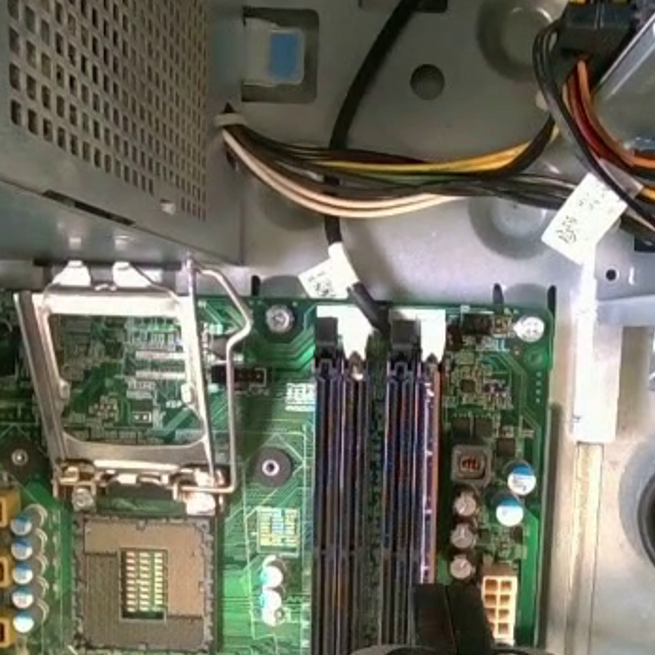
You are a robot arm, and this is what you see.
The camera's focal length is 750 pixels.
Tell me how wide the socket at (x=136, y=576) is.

~0.040 m

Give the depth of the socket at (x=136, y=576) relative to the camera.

~0.224 m

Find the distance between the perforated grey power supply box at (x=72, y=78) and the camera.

~0.107 m

